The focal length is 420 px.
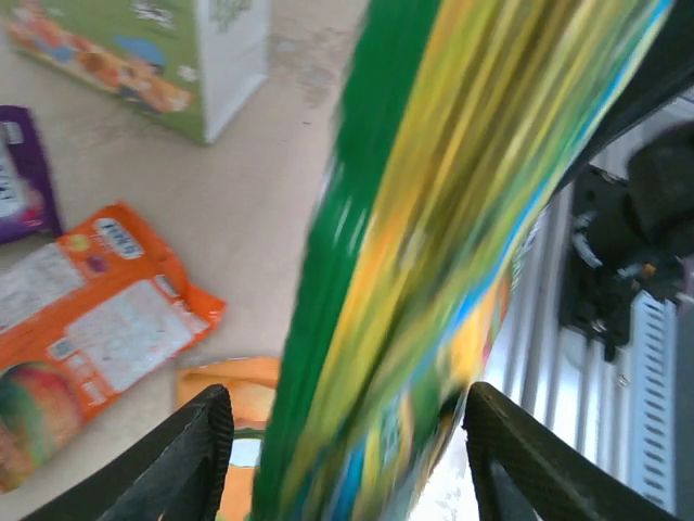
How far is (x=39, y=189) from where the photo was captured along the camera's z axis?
0.33 meters

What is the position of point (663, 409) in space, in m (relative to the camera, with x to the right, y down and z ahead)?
(0.289, 0.137, 0.377)

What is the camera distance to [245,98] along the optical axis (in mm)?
417

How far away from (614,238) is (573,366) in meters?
0.12

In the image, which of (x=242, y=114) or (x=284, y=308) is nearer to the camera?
(x=284, y=308)

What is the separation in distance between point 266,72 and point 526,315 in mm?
355

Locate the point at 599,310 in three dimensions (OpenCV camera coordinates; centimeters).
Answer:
(24.0, 5.0, 39.2)

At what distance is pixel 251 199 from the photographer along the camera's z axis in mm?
380

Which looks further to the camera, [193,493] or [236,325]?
[236,325]

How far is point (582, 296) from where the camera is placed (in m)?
0.40

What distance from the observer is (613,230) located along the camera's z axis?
382 mm

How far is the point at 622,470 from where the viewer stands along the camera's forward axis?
34.8cm

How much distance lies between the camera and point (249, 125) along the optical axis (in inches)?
16.18

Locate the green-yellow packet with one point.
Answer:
(434, 217)

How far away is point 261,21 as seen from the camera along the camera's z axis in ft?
1.22

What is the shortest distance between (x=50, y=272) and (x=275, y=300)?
0.16 m

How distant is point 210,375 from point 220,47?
0.811 feet

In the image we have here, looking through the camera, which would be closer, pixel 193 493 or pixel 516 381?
pixel 193 493
